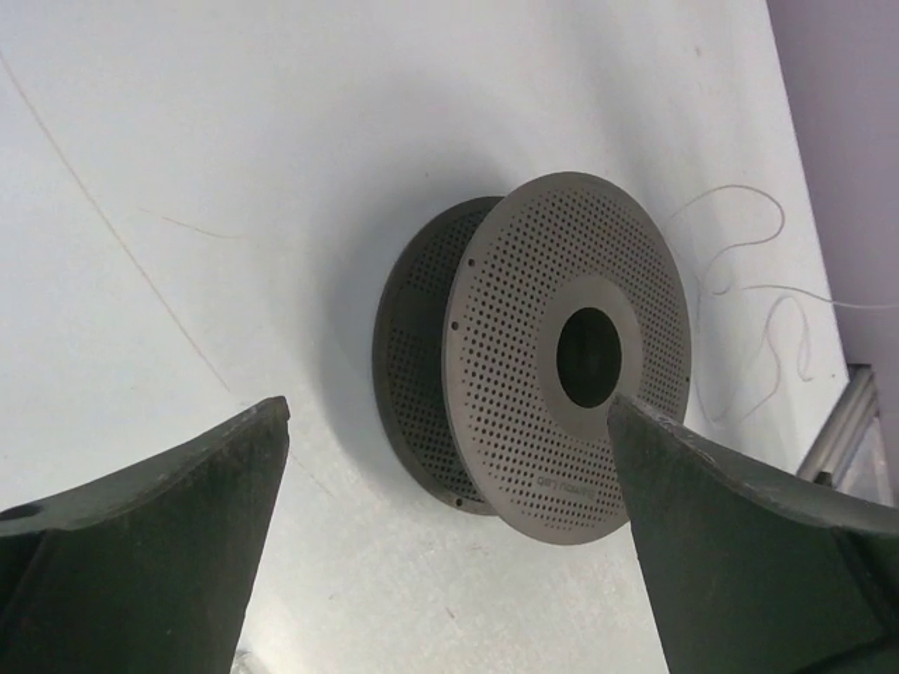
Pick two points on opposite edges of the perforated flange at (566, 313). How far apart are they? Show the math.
Actual size ≈ 19.0 cm
Edge pixels: (566, 173), (566, 542)
Size in pixels = 542 − 173 = 369 px
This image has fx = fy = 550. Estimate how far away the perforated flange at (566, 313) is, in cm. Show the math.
Depth = focal length × actual size ÷ size in pixels = 550 × 19.0 ÷ 369 = 28.3 cm
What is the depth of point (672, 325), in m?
0.340
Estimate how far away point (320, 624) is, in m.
0.259
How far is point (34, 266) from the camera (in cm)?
19.5
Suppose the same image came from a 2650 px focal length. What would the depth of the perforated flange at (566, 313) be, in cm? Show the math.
Depth = focal length × actual size ÷ size in pixels = 2650 × 19.0 ÷ 369 = 136.4 cm
